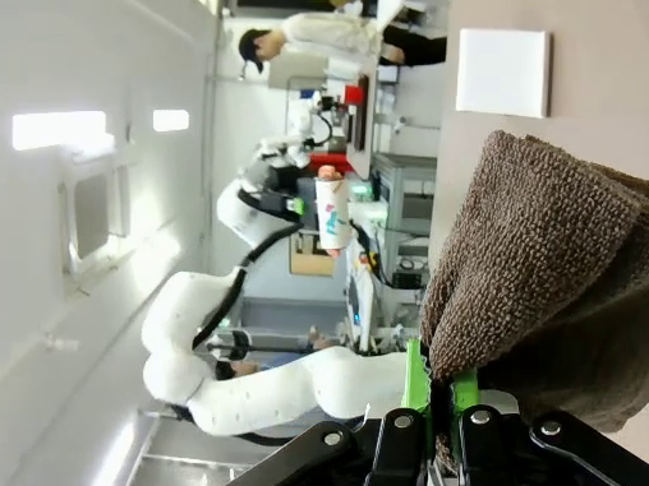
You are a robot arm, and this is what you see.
- what is distance of pixel 104,258 to the camera
Give it in feet. No need to be exact. Number only.
= 10
- between pixel 367,314 and pixel 528,169 which is further from camera
= pixel 367,314
- Order pixel 640,92 and pixel 458,338 by distance to the camera: which is closest?
= pixel 458,338
- Give me the range from the camera to pixel 51,291. Give it in feet. No need to be exact. Number only.
= 7
